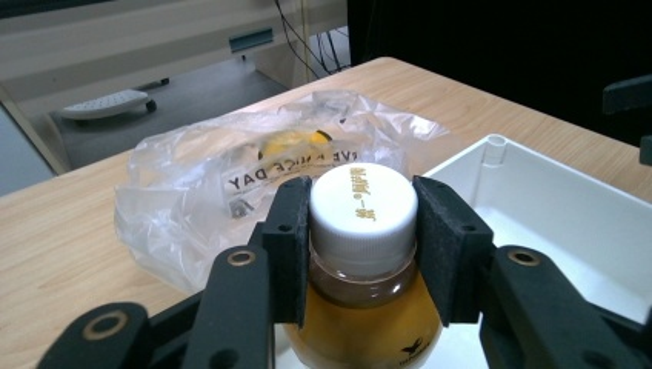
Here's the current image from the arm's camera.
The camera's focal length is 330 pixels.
How far would I have to move to get from the spot at pixel (272,149) to the cap at (365,205) in a straight line? approx. 31.1 centimeters
Distance of the spot at pixel (260,65) relative to the spot at pixel (514,199)? approx. 199.4 centimeters
Estimate depth: the spot at pixel (300,165). approx. 39.6 centimeters
What depth would a depth sensor at the camera report for the cap at (365,205)? approx. 8.3 centimeters
How far off is the spot at pixel (260,65) from whoever took this picture? approx. 207.3 centimeters
